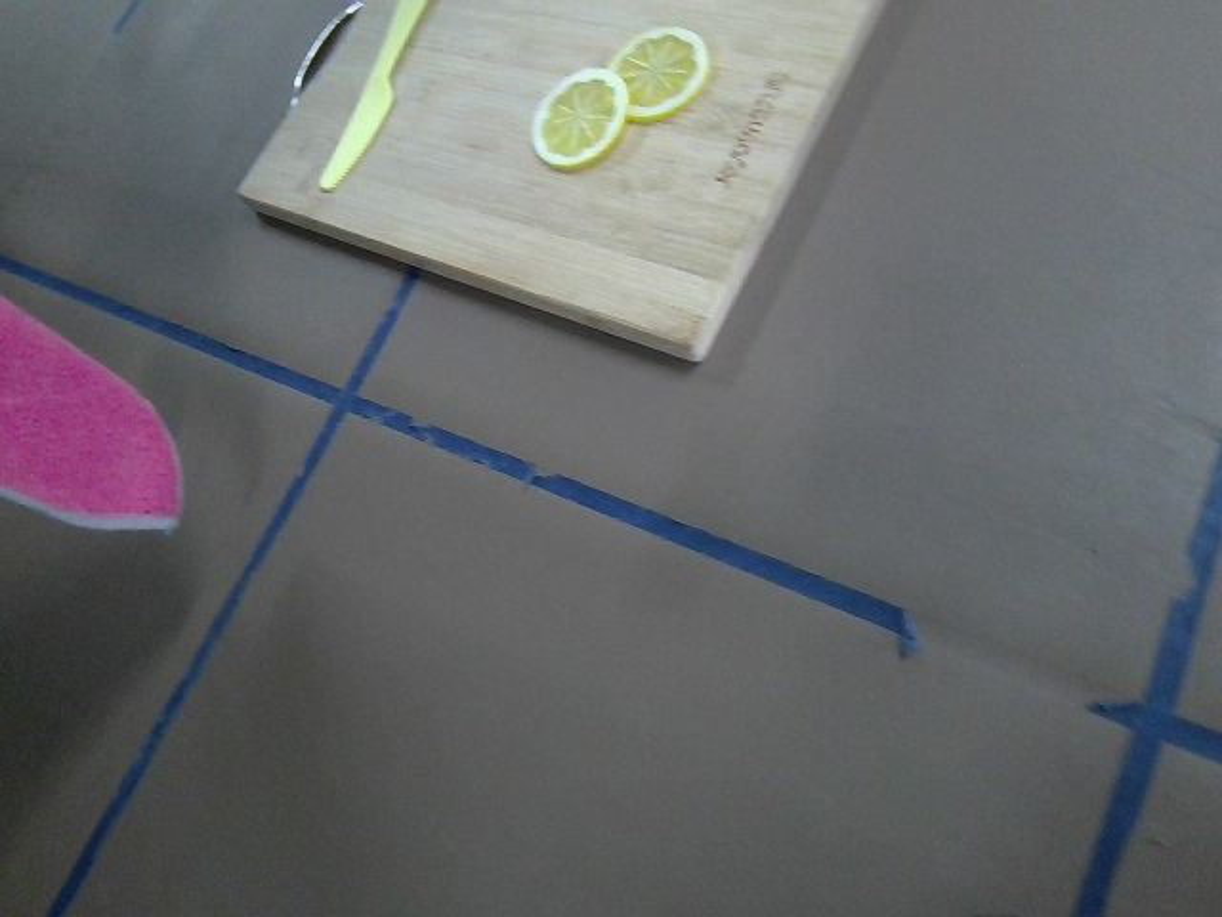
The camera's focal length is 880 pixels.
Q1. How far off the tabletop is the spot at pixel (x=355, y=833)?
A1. 0mm

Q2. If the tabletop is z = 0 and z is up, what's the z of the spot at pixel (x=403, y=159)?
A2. 15mm

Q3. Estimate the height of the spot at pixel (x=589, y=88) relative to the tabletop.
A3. 22mm

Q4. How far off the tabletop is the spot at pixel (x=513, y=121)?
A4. 15mm

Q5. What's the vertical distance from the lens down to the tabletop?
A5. 363mm

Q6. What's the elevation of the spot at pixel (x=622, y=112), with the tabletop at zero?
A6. 23mm

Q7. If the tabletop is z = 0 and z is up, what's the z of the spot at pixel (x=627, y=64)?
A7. 19mm

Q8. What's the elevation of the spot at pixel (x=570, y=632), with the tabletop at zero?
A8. 0mm

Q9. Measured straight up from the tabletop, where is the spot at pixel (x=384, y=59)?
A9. 18mm

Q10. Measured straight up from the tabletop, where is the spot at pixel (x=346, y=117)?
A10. 15mm

